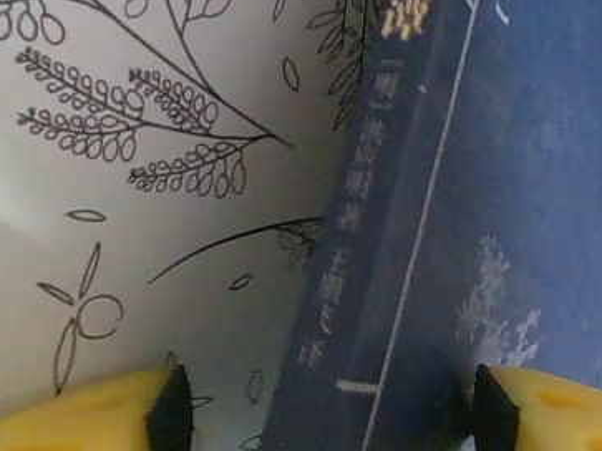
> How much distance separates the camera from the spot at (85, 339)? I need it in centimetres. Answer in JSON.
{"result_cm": 8.9}
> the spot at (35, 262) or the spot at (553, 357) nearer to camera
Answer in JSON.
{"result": "spot at (35, 262)"}
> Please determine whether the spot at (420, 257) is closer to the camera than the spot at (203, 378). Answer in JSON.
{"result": true}
